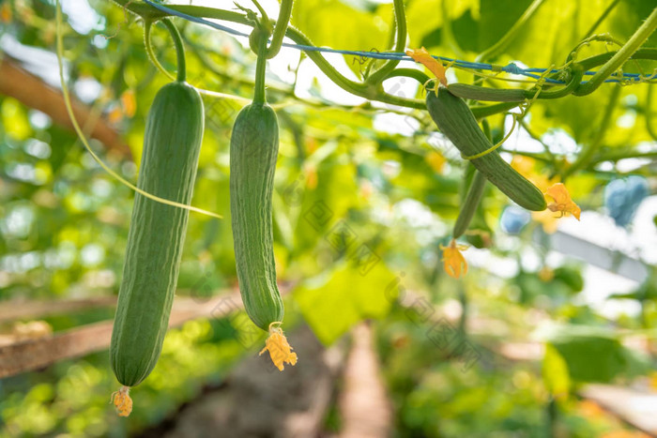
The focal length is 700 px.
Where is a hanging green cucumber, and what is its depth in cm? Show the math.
Location: (155, 231)
Opposite edges: (124, 414), (175, 28)
Size in pixels = √((175 - 124)² + (414 - 28)²) = 389 px
Real size ≈ 19.1 cm
Distance from the camera = focal length × real size / size in pixels = 700 × 19.1 / 389 = 34.4 cm
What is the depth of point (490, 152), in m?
0.327
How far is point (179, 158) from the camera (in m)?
0.347
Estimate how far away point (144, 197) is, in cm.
34.6
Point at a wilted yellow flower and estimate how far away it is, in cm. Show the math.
Location: (279, 348)
Opposite edges: (269, 324), (283, 369)
Size in pixels = √((283 - 269)² + (369 - 324)²) = 47 px
Real size ≈ 2.1 cm
Distance from the camera = focal length × real size / size in pixels = 700 × 2.1 / 47 = 31.3 cm
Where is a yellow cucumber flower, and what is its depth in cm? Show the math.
Location: (429, 63)
Opposite edges: (407, 50), (446, 78)
Size in pixels = √((446 - 407)² + (78 - 50)²) = 48 px
Real size ≈ 2.2 cm
Distance from the camera = focal length × real size / size in pixels = 700 × 2.2 / 48 = 32.1 cm
